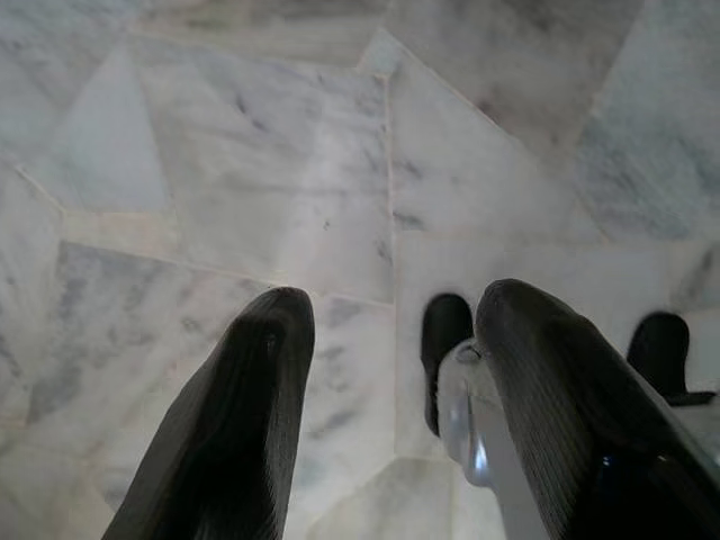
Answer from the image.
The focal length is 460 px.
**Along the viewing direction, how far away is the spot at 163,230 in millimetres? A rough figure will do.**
668 millimetres

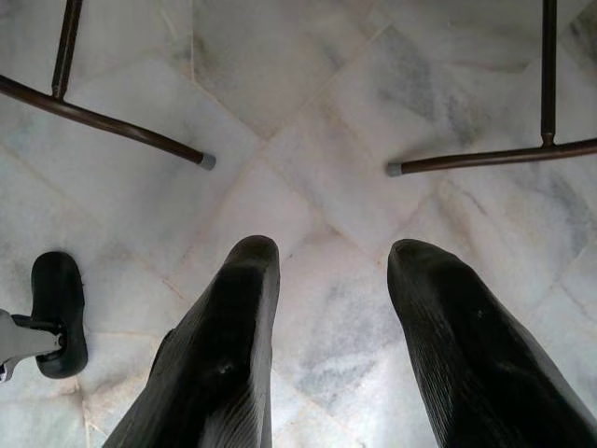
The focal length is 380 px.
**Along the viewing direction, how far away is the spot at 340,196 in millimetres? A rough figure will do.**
667 millimetres

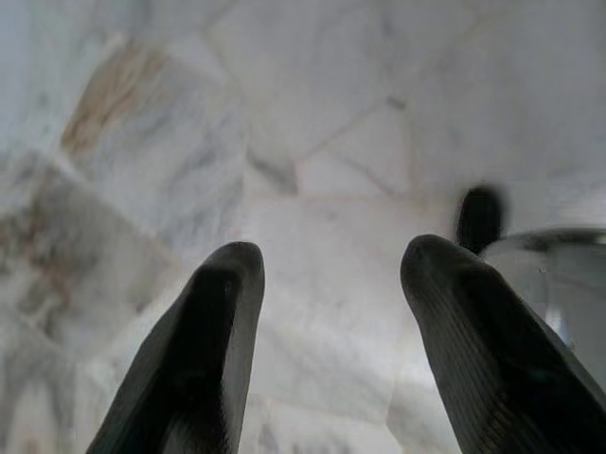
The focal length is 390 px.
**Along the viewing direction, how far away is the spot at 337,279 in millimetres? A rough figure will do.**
669 millimetres

